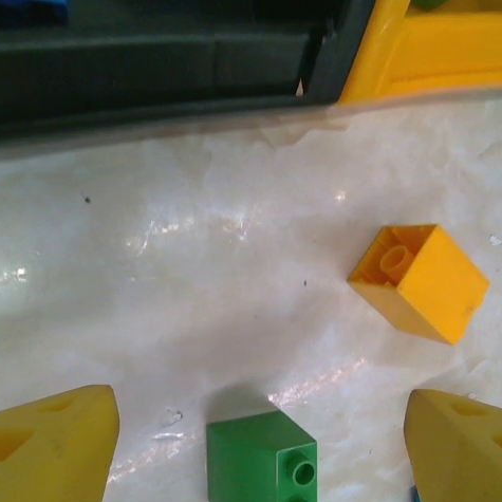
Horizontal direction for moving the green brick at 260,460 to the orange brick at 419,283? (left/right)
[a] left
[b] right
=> b
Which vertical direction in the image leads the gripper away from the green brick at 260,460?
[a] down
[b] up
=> b
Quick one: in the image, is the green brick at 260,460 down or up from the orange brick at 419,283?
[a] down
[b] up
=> a
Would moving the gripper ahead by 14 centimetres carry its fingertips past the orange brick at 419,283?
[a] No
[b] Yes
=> b
